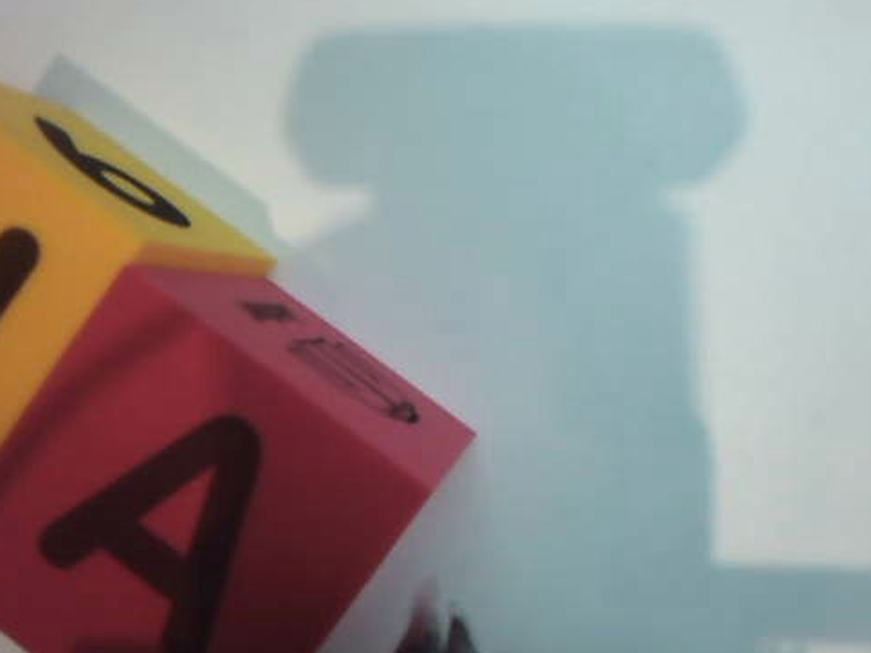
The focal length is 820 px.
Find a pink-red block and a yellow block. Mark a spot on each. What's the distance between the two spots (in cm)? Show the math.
Pink-red block: at (217, 464), depth ≈ 10.6 cm
Yellow block: at (45, 206), depth ≈ 10.8 cm
Gap across the image ≈ 4.1 cm
Depth gap = 10.8 − 10.6 = 0.2 cm
Straight-line distance = √(gap across the image² + depth gap²) = √(4.1² + 0.2²) = 4.1 cm
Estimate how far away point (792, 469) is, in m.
0.153
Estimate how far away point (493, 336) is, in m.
0.156
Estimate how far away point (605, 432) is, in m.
0.155
